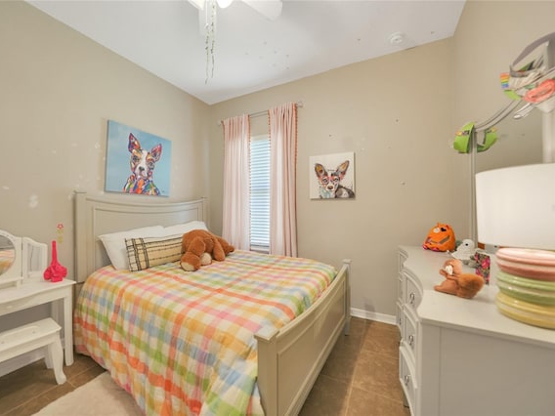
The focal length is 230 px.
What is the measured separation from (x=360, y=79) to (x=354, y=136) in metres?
0.62

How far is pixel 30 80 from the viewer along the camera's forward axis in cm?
178

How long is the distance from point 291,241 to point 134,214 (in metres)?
1.79

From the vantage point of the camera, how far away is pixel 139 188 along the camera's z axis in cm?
254

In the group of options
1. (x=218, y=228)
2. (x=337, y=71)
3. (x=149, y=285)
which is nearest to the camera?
(x=149, y=285)

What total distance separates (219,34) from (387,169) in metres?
2.10

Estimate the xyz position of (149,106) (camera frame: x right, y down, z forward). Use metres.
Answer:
(-1.51, -1.19, 2.65)

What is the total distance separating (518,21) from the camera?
1.16m

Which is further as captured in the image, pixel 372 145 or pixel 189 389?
pixel 372 145

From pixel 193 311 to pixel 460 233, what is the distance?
2.28 m

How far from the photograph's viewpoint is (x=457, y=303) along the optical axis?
871 millimetres

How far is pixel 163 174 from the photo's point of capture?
9.20 ft

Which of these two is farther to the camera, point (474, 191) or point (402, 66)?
point (402, 66)

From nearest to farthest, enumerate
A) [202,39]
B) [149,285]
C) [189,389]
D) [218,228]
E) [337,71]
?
[189,389] → [149,285] → [202,39] → [337,71] → [218,228]

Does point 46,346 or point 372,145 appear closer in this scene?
point 46,346

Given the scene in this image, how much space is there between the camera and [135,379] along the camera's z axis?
134 centimetres

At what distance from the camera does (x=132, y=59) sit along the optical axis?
2447mm

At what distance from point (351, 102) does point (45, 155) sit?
295cm

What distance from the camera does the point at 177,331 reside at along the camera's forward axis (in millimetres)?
1212

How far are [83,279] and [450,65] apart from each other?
12.7 ft

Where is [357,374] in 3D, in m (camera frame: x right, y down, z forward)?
(0.58, 1.22, 1.67)

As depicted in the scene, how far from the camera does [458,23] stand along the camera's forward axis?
6.51ft

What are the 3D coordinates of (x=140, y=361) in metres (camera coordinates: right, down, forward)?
(-0.82, 0.92, 1.35)
